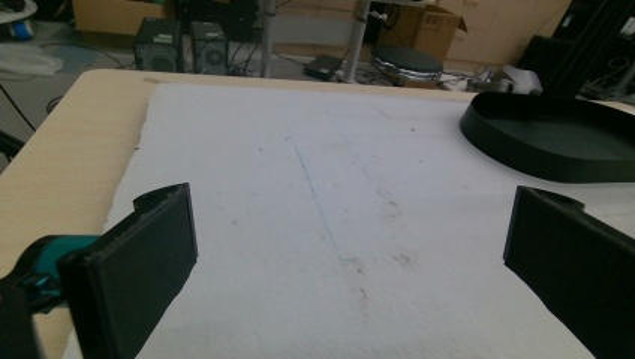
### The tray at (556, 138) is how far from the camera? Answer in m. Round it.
0.42 metres

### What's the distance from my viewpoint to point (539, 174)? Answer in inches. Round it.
13 inches

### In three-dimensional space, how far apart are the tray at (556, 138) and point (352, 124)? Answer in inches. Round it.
11 inches

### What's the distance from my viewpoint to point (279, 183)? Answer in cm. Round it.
26 centimetres

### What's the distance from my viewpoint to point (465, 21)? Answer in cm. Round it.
267 centimetres

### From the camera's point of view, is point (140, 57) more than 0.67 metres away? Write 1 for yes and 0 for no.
1

